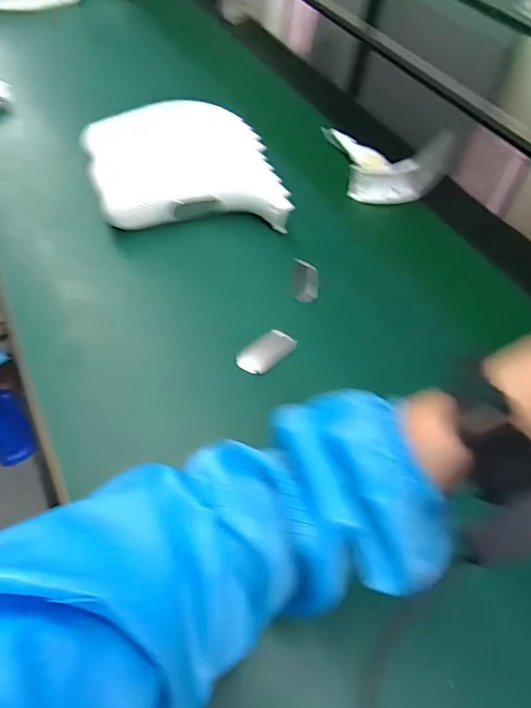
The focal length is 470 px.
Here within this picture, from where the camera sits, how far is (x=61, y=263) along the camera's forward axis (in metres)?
0.55

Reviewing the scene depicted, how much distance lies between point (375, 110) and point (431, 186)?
113.2 cm

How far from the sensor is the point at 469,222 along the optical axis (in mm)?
862

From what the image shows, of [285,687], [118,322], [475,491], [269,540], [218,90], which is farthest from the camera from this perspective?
[218,90]

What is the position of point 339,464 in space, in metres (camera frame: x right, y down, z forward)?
(0.035, 0.053, 0.227)

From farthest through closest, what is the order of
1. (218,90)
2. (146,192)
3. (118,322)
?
(218,90) → (118,322) → (146,192)

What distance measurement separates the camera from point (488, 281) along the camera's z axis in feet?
2.05

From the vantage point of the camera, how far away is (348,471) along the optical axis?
0.23 meters

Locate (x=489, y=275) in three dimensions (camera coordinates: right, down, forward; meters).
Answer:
(0.295, -0.103, 0.623)

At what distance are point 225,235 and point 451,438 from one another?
1.389 ft

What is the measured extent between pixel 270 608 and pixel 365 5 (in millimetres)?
1798

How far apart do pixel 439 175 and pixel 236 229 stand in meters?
0.32

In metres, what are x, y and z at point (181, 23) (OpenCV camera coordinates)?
(-0.173, -0.680, 0.978)

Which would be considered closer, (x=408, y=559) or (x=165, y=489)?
(x=408, y=559)

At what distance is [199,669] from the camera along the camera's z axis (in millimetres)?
218

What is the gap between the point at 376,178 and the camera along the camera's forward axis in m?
0.63

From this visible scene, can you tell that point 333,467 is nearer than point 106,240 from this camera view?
Yes

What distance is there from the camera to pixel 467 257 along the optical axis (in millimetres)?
642

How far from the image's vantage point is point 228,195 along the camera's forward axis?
0.55m

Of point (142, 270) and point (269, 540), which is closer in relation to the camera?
point (269, 540)

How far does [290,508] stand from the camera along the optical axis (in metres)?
0.23

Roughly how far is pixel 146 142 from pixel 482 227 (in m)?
0.61

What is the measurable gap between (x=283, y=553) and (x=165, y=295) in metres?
0.42
